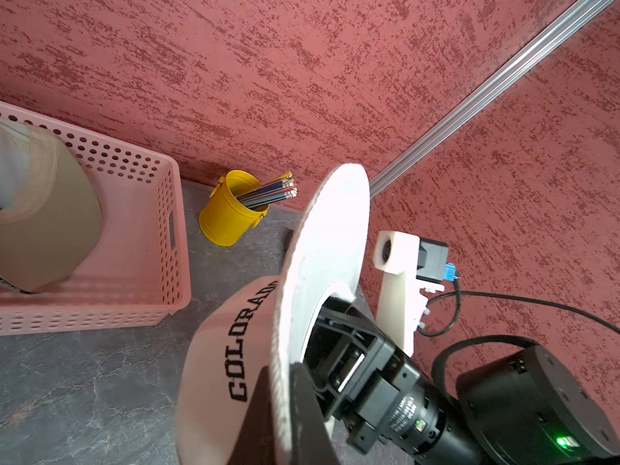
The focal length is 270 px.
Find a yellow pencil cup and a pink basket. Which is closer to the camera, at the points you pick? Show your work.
Yellow pencil cup: pixel (226, 219), depth ≈ 49.0 cm
Pink basket: pixel (128, 284), depth ≈ 38.4 cm
Compare the depths: 38.4 < 49.0
Closer: pink basket
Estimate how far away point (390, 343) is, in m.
0.180
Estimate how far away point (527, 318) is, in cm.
55.6
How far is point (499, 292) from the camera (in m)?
0.596
